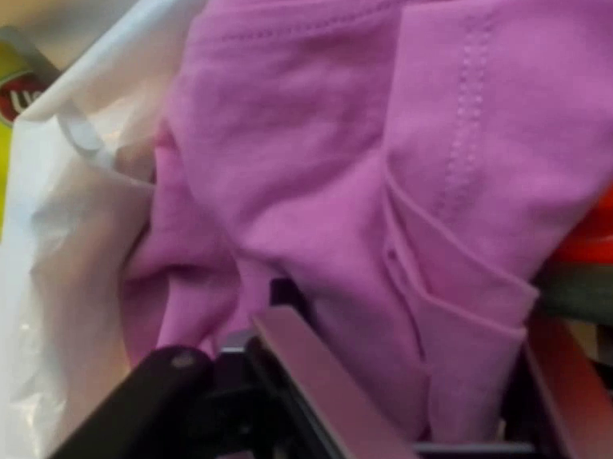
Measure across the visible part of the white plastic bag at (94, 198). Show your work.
Physical size ~ 3.6 cm
Edge pixels: (9, 173), (147, 214)
Size in pixels = sqrt((147 - 9)**2 + (214 - 173)**2) = 144 px
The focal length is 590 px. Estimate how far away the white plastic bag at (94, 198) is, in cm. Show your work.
Distance from the camera = focal length * physical size / size in pixels = 590 * 3.6 / 144 = 14.8 cm
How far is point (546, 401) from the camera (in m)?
0.10
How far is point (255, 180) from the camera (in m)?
0.14
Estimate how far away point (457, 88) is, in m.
0.11
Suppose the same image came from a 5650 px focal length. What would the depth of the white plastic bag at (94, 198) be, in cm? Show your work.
Distance from the camera = focal length * physical size / size in pixels = 5650 * 3.6 / 144 = 141.2 cm
